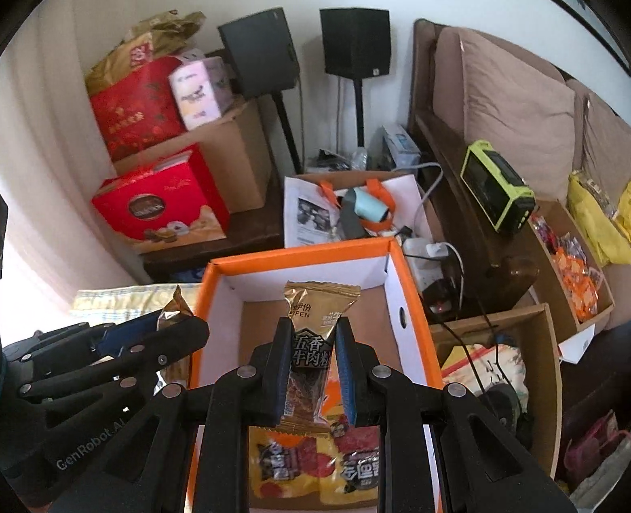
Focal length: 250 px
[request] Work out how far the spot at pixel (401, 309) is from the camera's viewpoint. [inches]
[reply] It's 8.1 inches away.
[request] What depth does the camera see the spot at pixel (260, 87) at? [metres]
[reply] 0.494 metres.
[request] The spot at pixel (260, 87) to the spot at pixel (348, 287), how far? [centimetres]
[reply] They're about 58.5 centimetres apart.
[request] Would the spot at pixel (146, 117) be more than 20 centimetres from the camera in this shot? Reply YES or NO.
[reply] YES
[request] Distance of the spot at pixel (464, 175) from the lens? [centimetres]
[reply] Somewhere near 38.4 centimetres.
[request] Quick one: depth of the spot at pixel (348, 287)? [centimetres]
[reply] The spot at pixel (348, 287) sits about 12.9 centimetres away.
